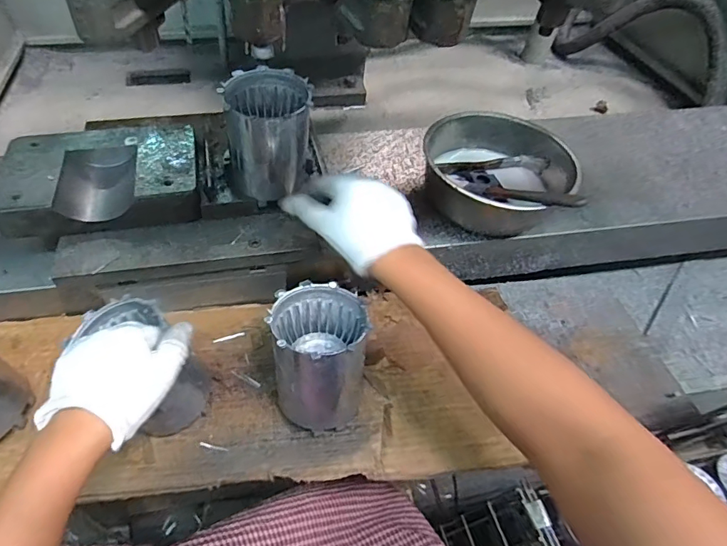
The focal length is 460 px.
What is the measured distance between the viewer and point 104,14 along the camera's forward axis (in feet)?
0.687

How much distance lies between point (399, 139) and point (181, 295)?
1.340 feet

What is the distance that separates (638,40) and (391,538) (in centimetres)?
118.8

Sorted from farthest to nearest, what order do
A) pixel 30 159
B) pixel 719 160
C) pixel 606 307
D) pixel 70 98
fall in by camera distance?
pixel 70 98, pixel 719 160, pixel 606 307, pixel 30 159

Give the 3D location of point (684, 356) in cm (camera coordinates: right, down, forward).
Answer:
(41.3, 10.6, 67.7)

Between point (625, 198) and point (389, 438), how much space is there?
49.7 cm

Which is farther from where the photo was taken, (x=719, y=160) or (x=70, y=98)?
(x=70, y=98)

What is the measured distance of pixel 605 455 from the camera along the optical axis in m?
0.331

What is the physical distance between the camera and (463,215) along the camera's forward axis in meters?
0.593

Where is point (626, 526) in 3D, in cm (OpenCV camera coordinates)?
(15.5, 15.1, 31.3)

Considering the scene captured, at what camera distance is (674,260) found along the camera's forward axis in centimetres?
81.2

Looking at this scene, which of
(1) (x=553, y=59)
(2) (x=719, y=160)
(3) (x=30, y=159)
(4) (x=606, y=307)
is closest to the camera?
(3) (x=30, y=159)

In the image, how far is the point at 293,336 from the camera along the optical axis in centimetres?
47.1

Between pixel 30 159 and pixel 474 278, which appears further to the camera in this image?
pixel 474 278

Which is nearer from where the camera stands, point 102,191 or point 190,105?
point 102,191

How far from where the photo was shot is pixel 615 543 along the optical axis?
314mm

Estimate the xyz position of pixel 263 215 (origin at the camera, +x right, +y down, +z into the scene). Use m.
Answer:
(-0.120, -0.069, 0.527)

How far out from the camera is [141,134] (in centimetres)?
52.1

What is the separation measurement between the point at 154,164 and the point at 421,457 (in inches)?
16.58

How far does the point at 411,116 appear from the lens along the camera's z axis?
0.966 m

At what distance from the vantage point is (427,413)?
50.2cm

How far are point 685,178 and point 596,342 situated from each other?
1.084 feet

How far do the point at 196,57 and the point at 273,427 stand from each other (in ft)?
2.940
